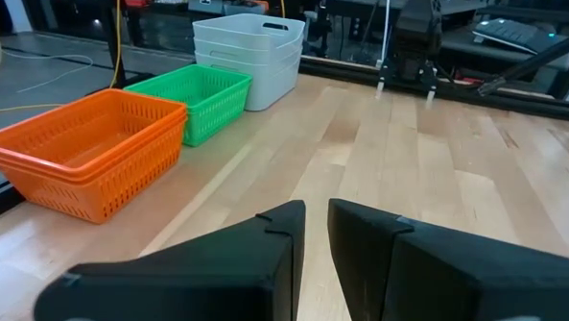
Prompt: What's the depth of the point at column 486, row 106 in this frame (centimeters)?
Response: 66.1 centimeters.

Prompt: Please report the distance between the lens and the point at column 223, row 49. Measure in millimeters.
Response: 505 millimeters.

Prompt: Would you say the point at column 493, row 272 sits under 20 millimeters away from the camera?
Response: No.

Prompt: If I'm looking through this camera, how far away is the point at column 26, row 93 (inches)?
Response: 97.2 inches.

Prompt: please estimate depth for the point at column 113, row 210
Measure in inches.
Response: 12.2 inches.

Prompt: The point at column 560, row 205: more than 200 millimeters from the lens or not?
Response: Yes.

